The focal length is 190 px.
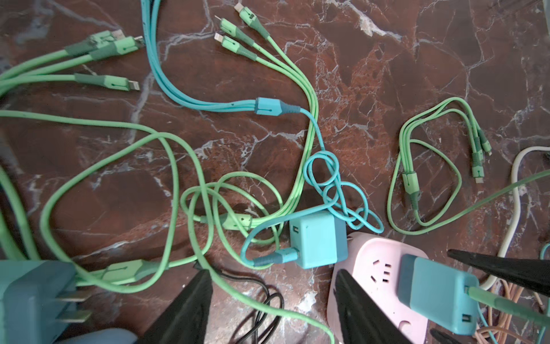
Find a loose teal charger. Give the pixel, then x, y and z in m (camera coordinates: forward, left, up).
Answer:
[318,238], at (0.163, -0.037, -0.053)

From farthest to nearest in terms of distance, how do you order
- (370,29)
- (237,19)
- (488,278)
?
(488,278)
(370,29)
(237,19)

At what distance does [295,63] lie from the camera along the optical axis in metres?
0.20

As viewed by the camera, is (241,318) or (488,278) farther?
(488,278)

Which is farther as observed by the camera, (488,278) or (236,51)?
(488,278)

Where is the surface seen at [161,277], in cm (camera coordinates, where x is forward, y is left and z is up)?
(15.1, 8.8, -7.8)

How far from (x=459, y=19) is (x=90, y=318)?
529 mm

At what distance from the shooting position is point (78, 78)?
0.14 meters

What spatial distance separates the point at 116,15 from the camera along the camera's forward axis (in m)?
0.15

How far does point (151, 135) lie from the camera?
0.499 ft

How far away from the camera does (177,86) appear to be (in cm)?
16.4

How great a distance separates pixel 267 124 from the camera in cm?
18.5

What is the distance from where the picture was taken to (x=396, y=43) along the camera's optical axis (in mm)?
244

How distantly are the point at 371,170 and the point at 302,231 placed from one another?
0.12 meters

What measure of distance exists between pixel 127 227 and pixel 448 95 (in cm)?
39.8

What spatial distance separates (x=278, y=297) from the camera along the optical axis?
0.581 ft

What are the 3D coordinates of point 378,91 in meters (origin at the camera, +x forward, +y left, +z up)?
(0.229, -0.124, 0.088)

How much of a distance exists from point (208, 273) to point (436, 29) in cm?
38.8

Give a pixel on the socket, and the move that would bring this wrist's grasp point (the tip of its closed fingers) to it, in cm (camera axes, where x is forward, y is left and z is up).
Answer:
(378,268), offset (8.2, -9.6, -3.2)
